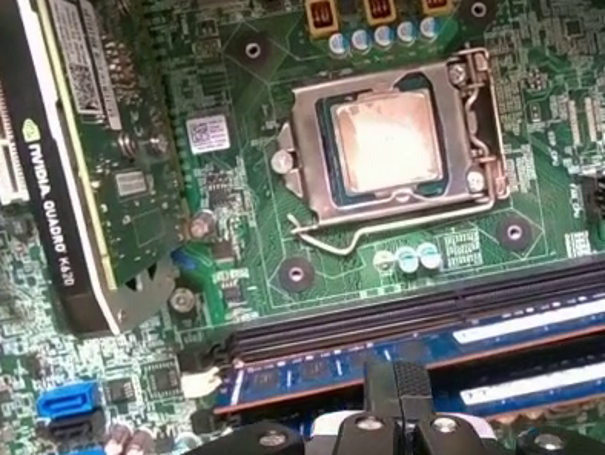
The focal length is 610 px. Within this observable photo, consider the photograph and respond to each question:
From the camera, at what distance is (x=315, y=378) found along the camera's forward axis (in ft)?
0.634

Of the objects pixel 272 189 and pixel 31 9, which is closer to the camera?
pixel 31 9

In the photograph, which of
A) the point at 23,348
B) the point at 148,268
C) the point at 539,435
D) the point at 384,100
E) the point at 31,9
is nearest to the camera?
the point at 539,435

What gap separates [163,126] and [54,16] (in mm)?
61

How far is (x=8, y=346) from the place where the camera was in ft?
0.699

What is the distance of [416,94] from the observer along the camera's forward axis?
0.192m

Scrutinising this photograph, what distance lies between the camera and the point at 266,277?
0.207m

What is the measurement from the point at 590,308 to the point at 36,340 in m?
0.182

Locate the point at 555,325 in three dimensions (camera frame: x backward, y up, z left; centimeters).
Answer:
(-17.8, -2.9, -7.6)

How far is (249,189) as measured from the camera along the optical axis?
20.3cm

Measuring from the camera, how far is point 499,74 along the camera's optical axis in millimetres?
195

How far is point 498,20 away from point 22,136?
146mm

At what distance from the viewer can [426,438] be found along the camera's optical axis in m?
0.115

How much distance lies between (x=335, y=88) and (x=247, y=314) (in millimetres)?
81

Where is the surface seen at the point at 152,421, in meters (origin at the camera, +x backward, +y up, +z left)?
(-0.215, -0.066, 0.051)

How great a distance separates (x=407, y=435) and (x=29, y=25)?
0.115 meters

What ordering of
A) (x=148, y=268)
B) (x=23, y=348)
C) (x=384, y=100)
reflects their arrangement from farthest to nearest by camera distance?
(x=23, y=348) > (x=384, y=100) > (x=148, y=268)

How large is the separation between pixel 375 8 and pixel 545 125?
0.069 meters

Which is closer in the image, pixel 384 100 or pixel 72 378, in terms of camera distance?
pixel 384 100

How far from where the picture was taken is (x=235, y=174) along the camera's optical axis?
20.3 cm

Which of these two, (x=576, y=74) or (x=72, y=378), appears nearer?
(x=576, y=74)

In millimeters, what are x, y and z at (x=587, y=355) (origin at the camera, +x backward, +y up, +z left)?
(-191, -41, -92)

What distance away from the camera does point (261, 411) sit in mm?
191
